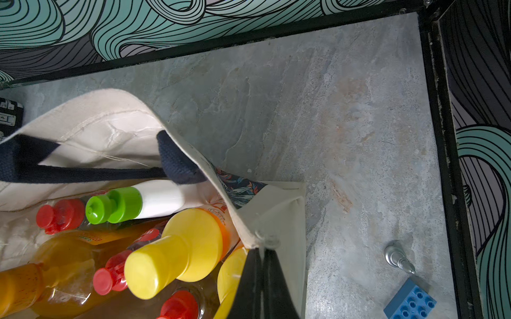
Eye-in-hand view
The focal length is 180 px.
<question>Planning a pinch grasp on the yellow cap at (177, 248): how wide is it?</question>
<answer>~1.2 inches</answer>
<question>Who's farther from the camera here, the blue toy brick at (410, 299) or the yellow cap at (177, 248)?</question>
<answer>the blue toy brick</answer>
